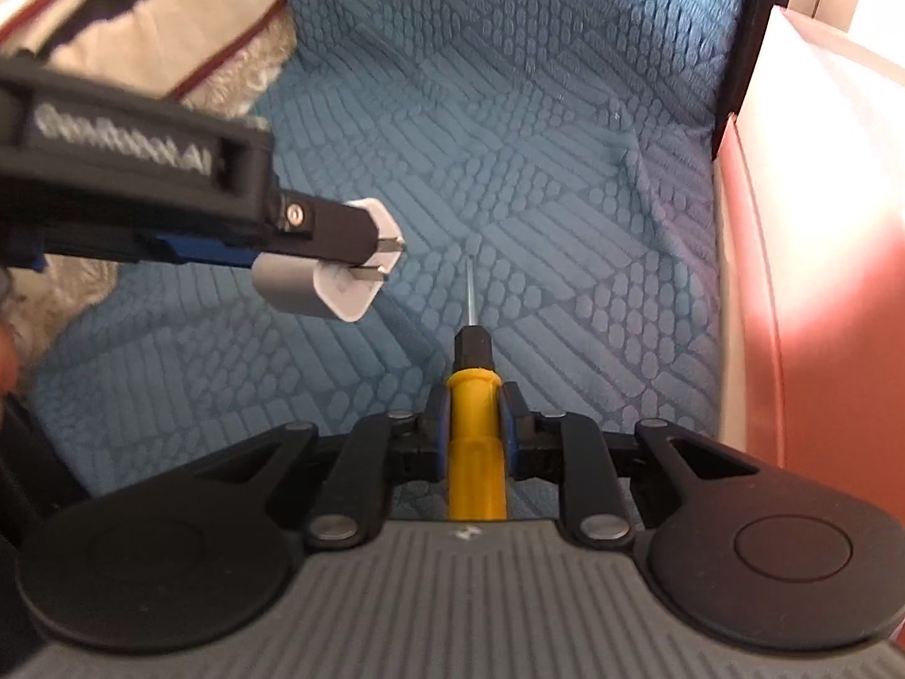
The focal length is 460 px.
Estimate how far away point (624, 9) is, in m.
0.260
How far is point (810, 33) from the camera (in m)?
0.186
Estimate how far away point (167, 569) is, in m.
0.039
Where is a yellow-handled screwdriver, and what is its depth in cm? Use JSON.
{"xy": [478, 475], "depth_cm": 10.8}
